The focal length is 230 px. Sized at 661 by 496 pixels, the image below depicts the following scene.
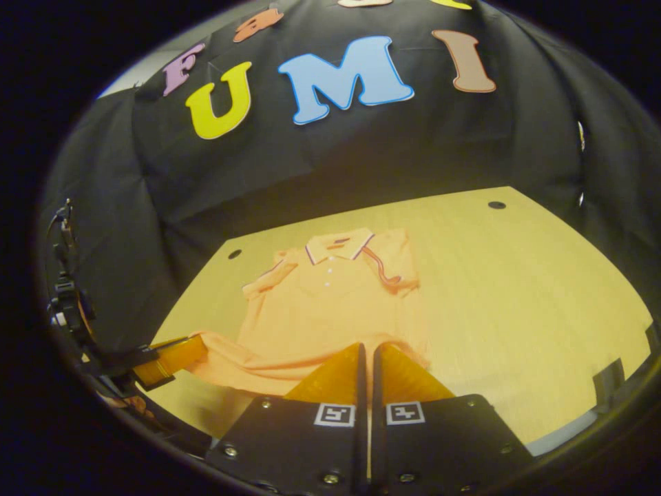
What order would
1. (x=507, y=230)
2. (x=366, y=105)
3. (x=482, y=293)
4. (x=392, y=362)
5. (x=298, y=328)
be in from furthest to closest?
(x=366, y=105)
(x=507, y=230)
(x=298, y=328)
(x=482, y=293)
(x=392, y=362)

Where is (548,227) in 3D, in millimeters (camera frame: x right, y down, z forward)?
(525, -64, 337)

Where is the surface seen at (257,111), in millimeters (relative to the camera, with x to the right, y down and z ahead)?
(-253, -480, 537)

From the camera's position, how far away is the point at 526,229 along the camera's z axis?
36.8cm

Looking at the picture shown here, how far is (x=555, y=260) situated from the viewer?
262 millimetres

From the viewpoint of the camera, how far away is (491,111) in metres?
0.394

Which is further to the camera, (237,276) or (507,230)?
(237,276)

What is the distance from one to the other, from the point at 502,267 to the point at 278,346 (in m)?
0.431

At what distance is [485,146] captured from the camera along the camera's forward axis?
481mm

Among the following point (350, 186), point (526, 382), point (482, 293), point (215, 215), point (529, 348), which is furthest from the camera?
point (215, 215)

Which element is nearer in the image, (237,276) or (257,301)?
(257,301)

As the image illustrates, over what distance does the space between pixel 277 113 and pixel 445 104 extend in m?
0.487

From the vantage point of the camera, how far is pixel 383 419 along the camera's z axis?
0.058 metres

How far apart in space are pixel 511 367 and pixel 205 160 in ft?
3.315

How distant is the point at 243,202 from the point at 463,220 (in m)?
0.713

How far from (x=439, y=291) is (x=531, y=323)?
173mm

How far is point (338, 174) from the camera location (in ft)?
2.091

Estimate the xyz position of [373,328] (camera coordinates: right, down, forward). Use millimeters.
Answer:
(62, 140, 310)

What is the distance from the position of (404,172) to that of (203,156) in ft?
2.335

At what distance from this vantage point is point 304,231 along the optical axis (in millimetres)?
691

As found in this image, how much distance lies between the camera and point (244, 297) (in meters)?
0.472

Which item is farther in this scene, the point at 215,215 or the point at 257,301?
the point at 215,215

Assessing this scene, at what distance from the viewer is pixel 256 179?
2.250 ft
